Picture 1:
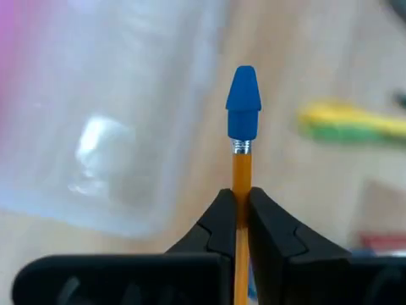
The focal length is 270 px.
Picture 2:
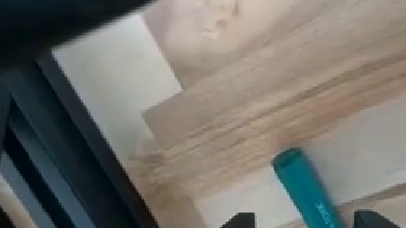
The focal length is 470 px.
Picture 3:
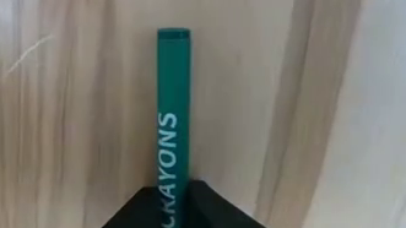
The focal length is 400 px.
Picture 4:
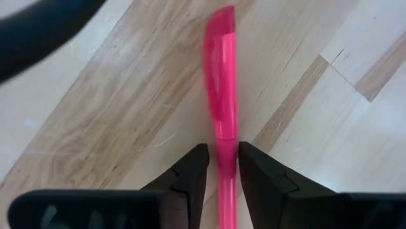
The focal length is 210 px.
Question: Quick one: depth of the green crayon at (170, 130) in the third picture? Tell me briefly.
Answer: Estimated at 0.087 meters.

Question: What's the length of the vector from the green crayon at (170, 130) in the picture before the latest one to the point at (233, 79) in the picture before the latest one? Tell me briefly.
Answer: approx 0.017 meters

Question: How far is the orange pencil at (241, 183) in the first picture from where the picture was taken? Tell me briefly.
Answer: 0.097 meters or so.

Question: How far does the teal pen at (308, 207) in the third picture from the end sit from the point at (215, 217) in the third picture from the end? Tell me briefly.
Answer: 0.028 meters

